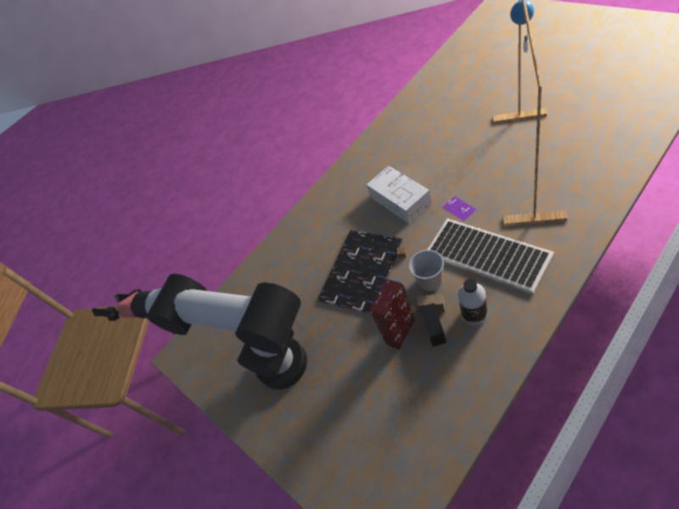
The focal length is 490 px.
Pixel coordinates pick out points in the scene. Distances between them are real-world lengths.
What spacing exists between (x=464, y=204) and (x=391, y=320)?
0.486 meters

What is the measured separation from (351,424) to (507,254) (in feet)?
1.912

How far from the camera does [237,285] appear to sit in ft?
4.919

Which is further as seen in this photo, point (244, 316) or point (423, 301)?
point (423, 301)

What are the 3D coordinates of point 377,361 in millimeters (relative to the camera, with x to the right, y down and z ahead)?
(94, 267, 1226)

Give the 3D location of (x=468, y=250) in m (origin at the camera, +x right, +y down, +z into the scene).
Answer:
(0.344, -0.010, 1.318)

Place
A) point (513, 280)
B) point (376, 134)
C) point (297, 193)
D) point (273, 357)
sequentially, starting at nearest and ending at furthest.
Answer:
point (273, 357) → point (513, 280) → point (376, 134) → point (297, 193)

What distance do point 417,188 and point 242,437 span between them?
2.704 feet

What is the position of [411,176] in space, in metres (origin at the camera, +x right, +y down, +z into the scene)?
(0.227, -0.245, 1.555)

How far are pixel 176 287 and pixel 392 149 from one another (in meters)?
0.859

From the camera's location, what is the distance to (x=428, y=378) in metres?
1.165

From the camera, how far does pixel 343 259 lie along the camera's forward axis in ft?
4.692

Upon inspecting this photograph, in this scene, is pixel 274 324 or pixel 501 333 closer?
pixel 274 324

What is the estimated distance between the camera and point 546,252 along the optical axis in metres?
1.249

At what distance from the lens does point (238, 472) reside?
2004 mm

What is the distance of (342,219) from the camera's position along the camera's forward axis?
1.534 meters

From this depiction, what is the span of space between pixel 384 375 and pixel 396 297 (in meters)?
0.214

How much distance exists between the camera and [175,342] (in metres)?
1.440

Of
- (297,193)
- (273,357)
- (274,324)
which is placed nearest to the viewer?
(274,324)

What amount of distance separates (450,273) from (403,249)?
146 millimetres

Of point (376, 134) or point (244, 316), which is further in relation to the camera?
point (376, 134)

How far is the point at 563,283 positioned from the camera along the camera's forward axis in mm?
1206

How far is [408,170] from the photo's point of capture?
1575mm
